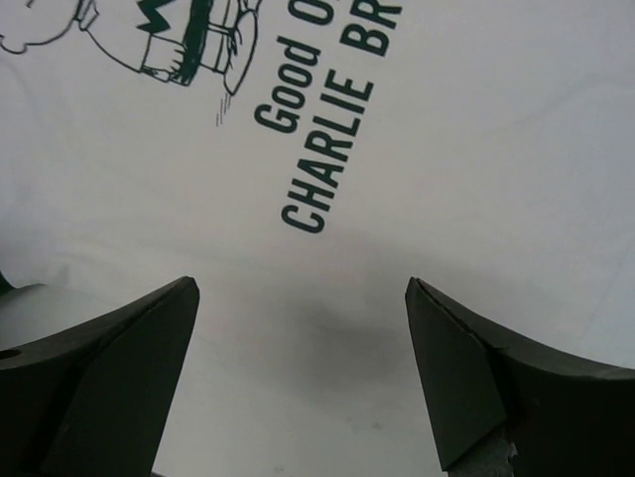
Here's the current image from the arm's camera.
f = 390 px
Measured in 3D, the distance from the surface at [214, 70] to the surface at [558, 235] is 245 mm.
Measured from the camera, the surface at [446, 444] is 105 mm away.
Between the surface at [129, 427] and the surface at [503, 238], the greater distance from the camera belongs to the surface at [503, 238].
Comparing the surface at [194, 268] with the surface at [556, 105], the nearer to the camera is the surface at [556, 105].
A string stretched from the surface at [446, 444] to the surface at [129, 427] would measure 84 mm.
